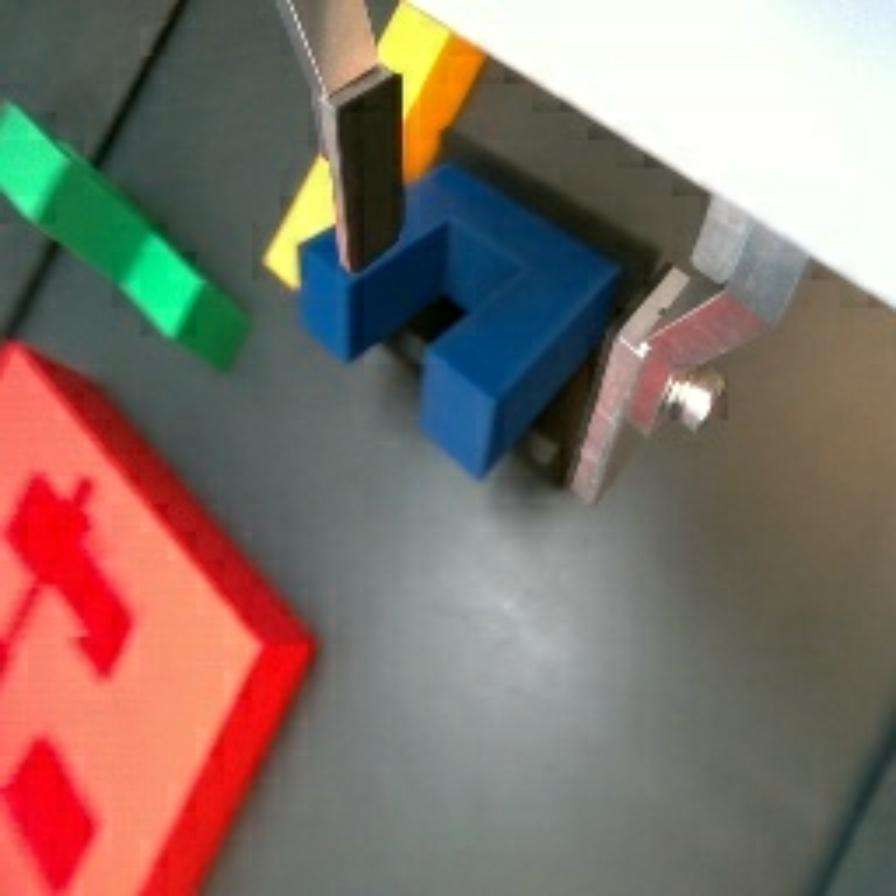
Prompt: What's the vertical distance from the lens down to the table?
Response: The camera is 268mm above the table.

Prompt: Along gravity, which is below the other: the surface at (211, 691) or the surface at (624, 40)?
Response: The one that's lower is the surface at (211, 691).

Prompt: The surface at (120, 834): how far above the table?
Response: Relative to the table, the height of the surface at (120, 834) is 53mm.

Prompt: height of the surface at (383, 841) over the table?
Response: The surface at (383, 841) is 0mm above the table.

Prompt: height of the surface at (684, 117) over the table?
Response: Relative to the table, the height of the surface at (684, 117) is 204mm.

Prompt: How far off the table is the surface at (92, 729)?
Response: The surface at (92, 729) is 53mm above the table.

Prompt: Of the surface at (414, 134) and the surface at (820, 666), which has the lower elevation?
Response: The one that's lower is the surface at (820, 666).

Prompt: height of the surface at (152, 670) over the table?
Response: The surface at (152, 670) is 54mm above the table.

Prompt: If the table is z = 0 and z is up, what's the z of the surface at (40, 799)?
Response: Relative to the table, the height of the surface at (40, 799) is 38mm.

